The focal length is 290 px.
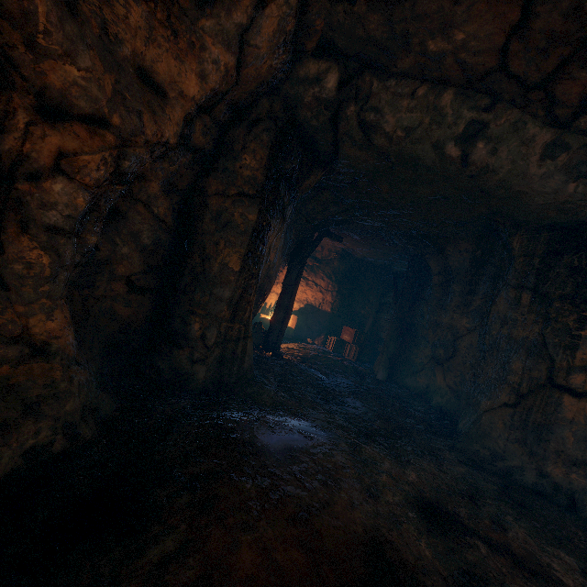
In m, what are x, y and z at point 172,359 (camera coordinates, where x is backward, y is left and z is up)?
(-4.29, 1.76, -0.97)

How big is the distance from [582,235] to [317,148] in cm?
473

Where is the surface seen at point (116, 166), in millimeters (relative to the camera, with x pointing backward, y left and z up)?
(-2768, 1674, 1198)

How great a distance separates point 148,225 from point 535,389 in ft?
21.2

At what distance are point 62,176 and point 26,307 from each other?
42.3 inches

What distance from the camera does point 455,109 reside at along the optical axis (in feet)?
13.9

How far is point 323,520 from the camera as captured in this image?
7.60ft

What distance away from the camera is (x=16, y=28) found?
192 cm

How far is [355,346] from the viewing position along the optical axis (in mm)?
12273

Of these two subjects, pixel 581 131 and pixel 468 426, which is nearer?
pixel 581 131

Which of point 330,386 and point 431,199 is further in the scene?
point 330,386

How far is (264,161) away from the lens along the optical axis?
4512 mm

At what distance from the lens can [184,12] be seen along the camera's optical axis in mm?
2805

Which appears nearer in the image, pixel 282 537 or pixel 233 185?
pixel 282 537

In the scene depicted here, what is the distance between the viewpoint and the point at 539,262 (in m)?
5.48

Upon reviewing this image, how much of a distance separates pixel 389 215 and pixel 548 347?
4.23 m

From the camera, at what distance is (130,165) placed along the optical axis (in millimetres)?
2967

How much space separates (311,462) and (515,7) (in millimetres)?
5153

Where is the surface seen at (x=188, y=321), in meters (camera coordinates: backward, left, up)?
(-4.31, 1.54, -0.41)

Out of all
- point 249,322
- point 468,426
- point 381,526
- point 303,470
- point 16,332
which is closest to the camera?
point 16,332

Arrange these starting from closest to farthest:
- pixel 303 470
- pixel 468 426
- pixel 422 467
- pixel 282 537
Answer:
pixel 282 537 → pixel 303 470 → pixel 422 467 → pixel 468 426

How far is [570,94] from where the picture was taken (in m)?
3.70

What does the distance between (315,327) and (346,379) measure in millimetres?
5496
